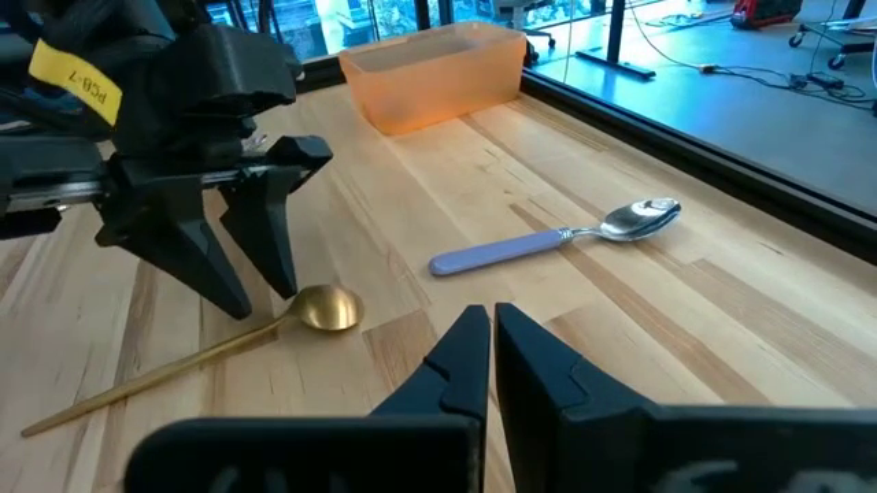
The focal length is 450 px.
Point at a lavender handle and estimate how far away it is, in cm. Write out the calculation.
Location: (452, 262)
Endpoints: (429, 268), (563, 234)
Size in pixels = √((563 − 429)² + (268 − 234)²) = 138 px
Physical size ≈ 9.0 cm
Distance from the camera = focal length × physical size ÷ size in pixels = 450 × 9.0 ÷ 138 = 29.3 cm
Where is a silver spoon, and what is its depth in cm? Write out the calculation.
Location: (635, 221)
Endpoints: (434, 275), (680, 209)
Size in pixels = √((680 − 434)² + (275 − 209)²) = 255 px
Physical size ≈ 16.4 cm
Distance from the camera = focal length × physical size ÷ size in pixels = 450 × 16.4 ÷ 255 = 28.9 cm
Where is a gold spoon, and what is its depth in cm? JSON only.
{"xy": [326, 308], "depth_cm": 25.2}
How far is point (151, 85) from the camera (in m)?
0.22
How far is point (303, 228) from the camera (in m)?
0.35
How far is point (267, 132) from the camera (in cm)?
51.5
